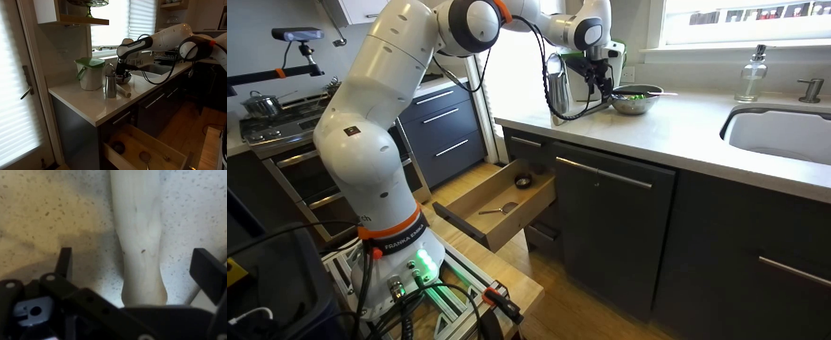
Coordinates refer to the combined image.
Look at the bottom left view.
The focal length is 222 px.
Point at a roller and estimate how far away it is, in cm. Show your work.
Pixel: (136, 197)
Opposite edges: (114, 215), (161, 212)
Size in pixels = sqrt((161 - 114)^2 + (215 - 212)^2) = 47 px
Physical size: about 3.5 cm
Distance = focal length * physical size / size in pixels = 222 * 3.5 / 47 = 16.5 cm
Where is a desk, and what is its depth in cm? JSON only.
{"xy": [0, 197], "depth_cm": 17.8}
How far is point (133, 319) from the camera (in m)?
0.079
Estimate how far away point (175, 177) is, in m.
0.200
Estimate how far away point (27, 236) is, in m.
0.195
